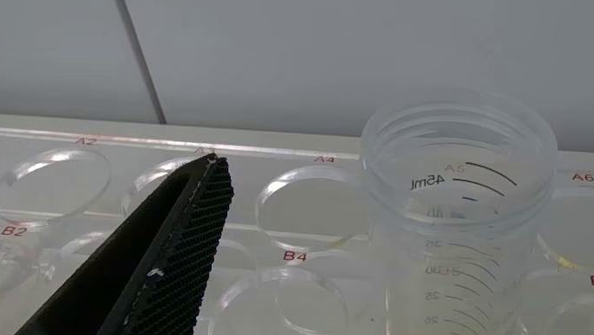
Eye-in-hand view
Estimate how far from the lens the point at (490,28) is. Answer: It's roughly 24.9cm from the lens.
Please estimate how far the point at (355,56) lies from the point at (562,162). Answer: The distance is about 11.2cm.
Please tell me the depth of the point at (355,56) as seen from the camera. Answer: Its depth is about 27.5cm.
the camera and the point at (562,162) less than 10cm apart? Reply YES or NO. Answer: NO.
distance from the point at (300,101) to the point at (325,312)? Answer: It comes to 13.0cm.
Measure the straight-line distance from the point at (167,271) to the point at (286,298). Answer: Somewhere around 12.2cm.
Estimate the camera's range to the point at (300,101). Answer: Depth: 30.0cm.
